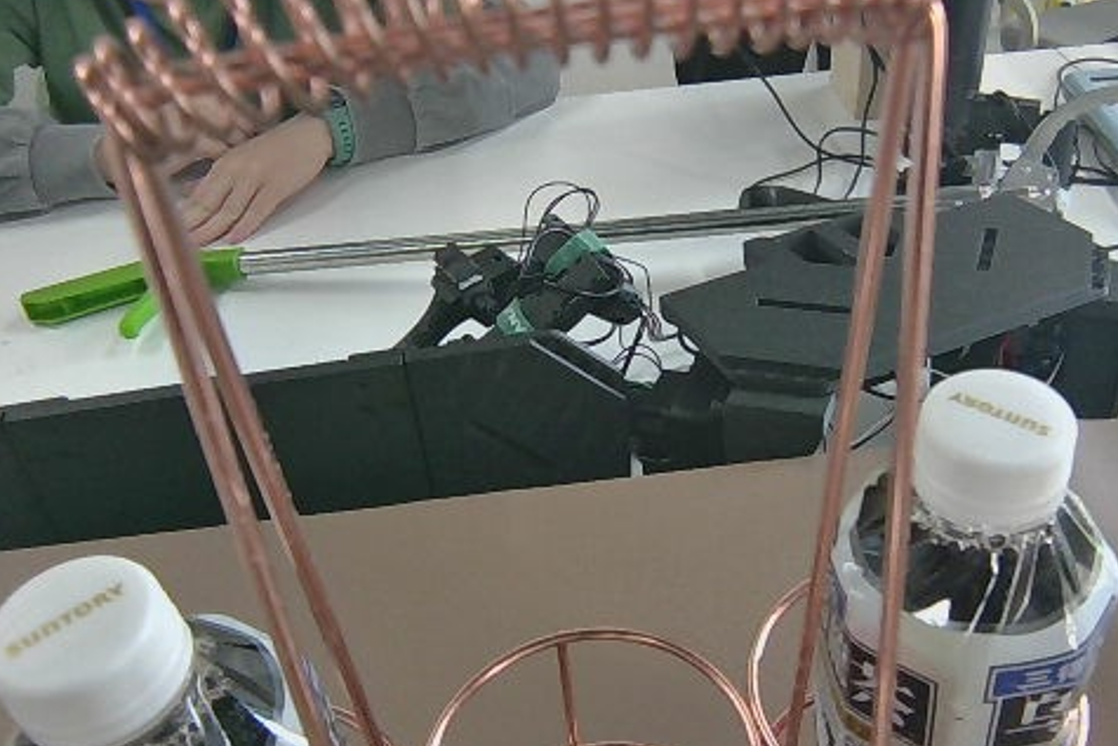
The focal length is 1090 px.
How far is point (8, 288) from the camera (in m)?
0.88
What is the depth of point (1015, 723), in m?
0.23
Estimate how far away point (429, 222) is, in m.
0.94
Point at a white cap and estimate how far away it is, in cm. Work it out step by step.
Location: (85, 655)
Edges: (33, 577), (142, 731)
Size in pixels = √((142 - 33)² + (731 - 577)²) = 189 px
Actual size ≈ 3.4 cm
Distance = focal length × actual size / size in pixels = 1090 × 3.4 / 189 = 19.6 cm
